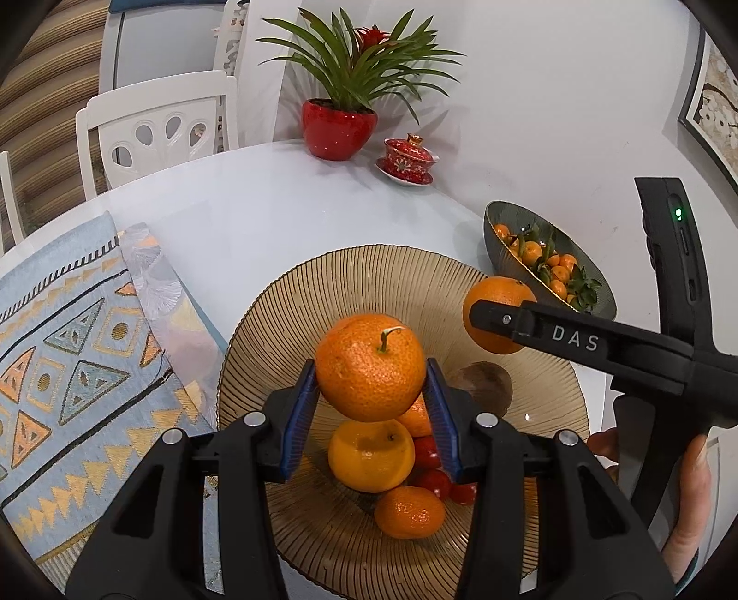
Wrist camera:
How far apart are point x=550, y=312 and point x=374, y=183 in real space, point to point? No need to be exact. Write numbers in words.
Forty-seven centimetres
How long would a straight line from point x=493, y=338 to point x=264, y=390 be? No need to be exact. Write numbers in words.
Fifteen centimetres
Guess how far point x=315, y=164 is from the lens. No need to be exact. Write numbers in words.
Fifty centimetres
which of point x=155, y=270 and point x=550, y=312 does the camera see from farther away
Point x=155, y=270
What's the distance from my viewpoint to point x=514, y=170? No need to be exact. Write numbers in words.
Forty-five centimetres
